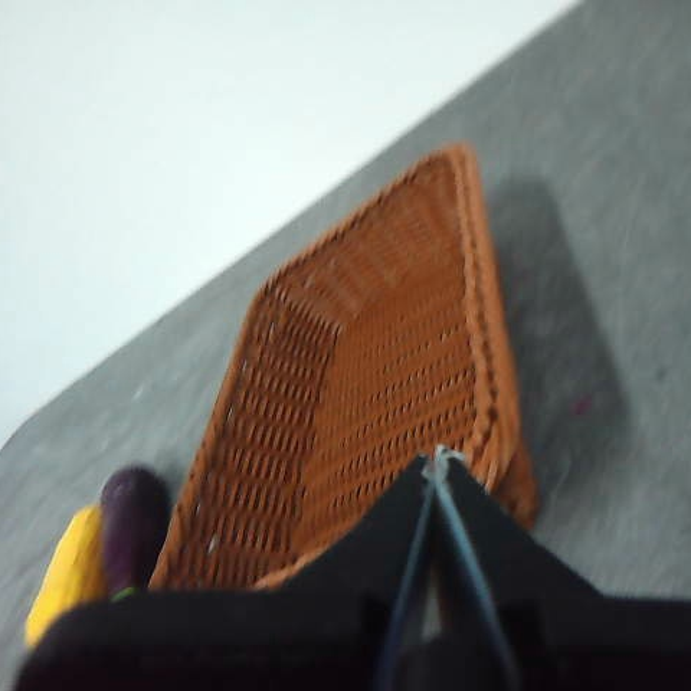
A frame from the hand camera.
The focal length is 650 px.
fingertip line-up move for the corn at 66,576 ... 25.2 cm left / 23.2 cm down.
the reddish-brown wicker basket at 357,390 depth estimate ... 39.3 cm.
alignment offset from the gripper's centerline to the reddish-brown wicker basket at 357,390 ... 5.1 cm left / 9.7 cm down.
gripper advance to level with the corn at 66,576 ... 24.7 cm.
